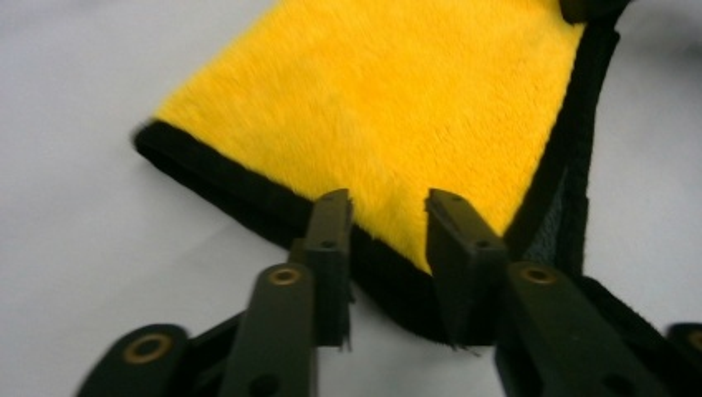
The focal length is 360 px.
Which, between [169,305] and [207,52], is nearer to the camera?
[169,305]

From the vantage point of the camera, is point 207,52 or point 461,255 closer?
point 461,255

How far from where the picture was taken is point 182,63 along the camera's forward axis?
160 mm

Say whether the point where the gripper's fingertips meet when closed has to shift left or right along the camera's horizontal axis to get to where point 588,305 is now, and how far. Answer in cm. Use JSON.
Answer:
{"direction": "right", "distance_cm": 3.0}

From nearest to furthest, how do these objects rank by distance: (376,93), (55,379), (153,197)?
(55,379)
(153,197)
(376,93)

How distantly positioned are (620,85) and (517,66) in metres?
0.074

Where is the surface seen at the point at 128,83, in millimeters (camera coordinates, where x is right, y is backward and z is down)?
(-95, -151, -49)

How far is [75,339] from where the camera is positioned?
10.7 cm

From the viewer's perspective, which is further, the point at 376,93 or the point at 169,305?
the point at 376,93

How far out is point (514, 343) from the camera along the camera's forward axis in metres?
0.066

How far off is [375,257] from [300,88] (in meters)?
0.077

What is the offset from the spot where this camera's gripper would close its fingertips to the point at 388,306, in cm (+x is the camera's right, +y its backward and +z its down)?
(0.3, -0.7, 2.9)

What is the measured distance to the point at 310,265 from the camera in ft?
0.238

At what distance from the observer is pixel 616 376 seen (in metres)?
0.047

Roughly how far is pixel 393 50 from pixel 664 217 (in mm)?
144

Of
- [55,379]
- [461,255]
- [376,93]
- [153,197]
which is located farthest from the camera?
[376,93]

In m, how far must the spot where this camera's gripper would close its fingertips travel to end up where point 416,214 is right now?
0.016

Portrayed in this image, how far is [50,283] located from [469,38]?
0.638ft

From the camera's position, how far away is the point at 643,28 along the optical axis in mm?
224

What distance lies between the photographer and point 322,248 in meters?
0.073

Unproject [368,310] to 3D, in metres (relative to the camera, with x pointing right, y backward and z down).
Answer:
(0.006, -0.123, 0.038)

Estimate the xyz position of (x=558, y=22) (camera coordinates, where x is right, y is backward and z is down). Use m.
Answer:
(0.110, -0.189, -0.094)

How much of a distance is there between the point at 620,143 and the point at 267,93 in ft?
0.560

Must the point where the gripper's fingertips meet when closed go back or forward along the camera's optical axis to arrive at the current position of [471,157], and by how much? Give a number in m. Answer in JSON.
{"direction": "forward", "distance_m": 0.031}

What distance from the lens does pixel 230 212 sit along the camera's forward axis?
0.131m

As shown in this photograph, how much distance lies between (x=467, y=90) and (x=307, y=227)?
102mm

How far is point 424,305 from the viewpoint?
110 millimetres
